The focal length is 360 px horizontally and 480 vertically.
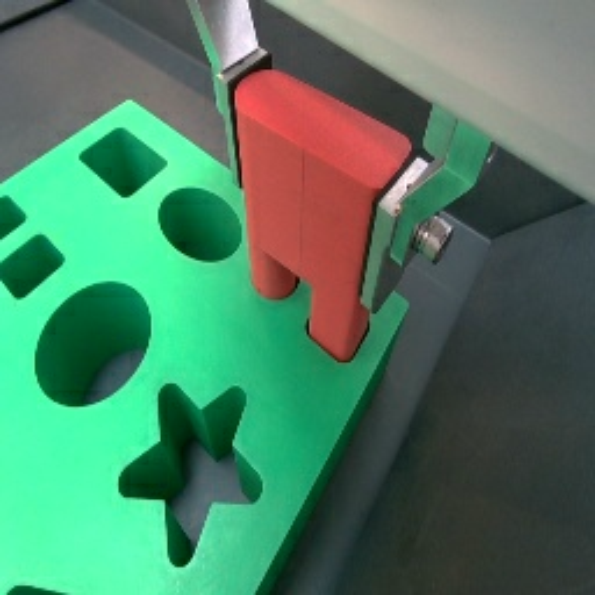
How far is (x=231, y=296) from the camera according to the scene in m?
0.184

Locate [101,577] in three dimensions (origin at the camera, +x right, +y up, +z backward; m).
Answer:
(-0.065, -0.072, -0.123)

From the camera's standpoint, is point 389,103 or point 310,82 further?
point 310,82

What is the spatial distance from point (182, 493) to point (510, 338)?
0.188m

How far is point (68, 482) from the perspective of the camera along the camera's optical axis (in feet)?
0.461

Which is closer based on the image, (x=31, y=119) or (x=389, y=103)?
(x=389, y=103)

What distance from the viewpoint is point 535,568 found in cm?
12.3

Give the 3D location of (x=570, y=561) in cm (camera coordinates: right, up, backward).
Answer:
(9.2, -6.5, -11.9)

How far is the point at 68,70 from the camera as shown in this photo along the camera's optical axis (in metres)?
0.385

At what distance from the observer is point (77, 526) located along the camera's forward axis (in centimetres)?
13.2

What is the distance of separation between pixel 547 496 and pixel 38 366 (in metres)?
0.221

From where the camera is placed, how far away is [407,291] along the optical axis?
0.258m

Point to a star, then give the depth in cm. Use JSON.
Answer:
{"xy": [201, 466], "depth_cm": 19.6}

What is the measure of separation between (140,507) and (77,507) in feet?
0.080

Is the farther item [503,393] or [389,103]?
[389,103]

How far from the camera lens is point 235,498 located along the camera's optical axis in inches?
7.43

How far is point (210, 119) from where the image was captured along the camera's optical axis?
350 mm

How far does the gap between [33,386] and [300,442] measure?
0.121 m
